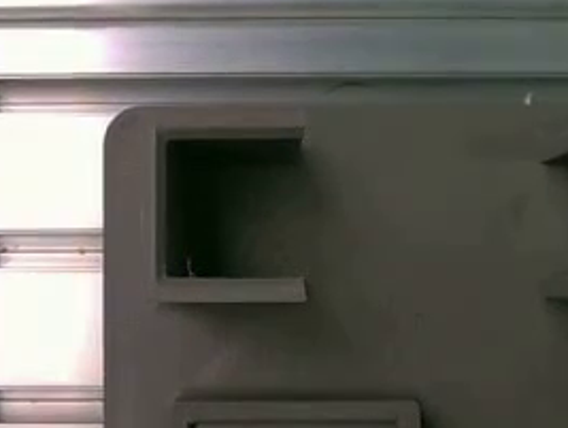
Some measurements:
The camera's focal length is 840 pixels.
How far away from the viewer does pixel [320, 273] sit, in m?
0.208 meters from the camera.
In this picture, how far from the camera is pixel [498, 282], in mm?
That's 209 millimeters.
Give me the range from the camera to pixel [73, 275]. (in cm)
21.3 centimeters from the camera.
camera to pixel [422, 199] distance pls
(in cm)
Depth: 21.0 centimeters.
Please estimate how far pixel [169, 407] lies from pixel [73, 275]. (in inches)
Straight line: 1.6 inches.
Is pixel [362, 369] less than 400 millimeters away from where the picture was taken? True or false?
True
